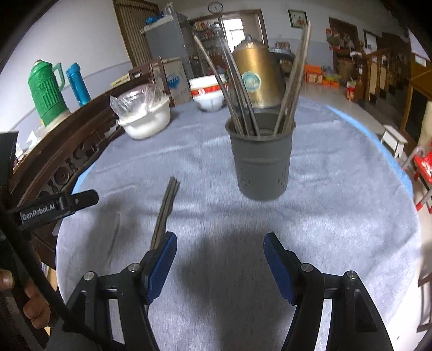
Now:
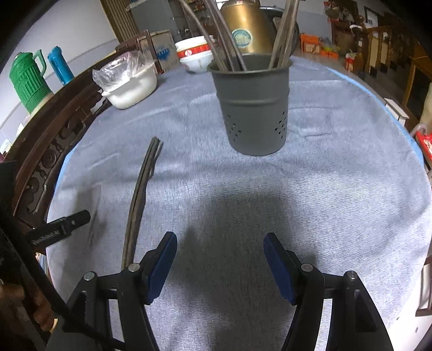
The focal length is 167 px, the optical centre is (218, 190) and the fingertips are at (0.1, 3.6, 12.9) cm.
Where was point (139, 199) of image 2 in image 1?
[159, 233]
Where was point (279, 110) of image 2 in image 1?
[282, 166]
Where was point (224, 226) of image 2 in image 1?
[234, 259]
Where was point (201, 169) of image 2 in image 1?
[216, 211]
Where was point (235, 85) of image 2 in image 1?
[248, 147]
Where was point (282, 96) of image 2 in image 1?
[286, 155]
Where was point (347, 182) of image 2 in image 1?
[336, 222]
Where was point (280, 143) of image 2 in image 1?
[281, 190]
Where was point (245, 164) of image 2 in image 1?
[252, 208]
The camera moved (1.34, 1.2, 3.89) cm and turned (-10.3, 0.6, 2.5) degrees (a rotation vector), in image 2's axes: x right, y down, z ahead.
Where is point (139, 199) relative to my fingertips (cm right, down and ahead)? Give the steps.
Match in image 1: (159, 233)
Lens distortion: too large to triangulate
Depth ≈ 18.5 cm
Right of the camera ≈ -9.7 cm
Down from the camera ≈ 1.1 cm
Offset = (right, down, depth) − fingertips = (-9.7, 1.1, 18.5) − (0.1, 3.6, 12.9) = (-9.8, -2.5, 5.6) cm
Between the fingers? no
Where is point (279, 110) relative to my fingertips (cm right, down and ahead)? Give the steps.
Match in image 1: (282, 166)
Lens distortion: too large to triangulate
Depth ≈ 13.6 cm
Right of the camera ≈ 5.7 cm
Down from the camera ≈ -7.6 cm
Offset = (right, down, depth) − fingertips = (5.7, -7.6, 13.6) − (0.1, 3.6, 12.9) = (5.6, -11.2, 0.7) cm
Between the fingers? no
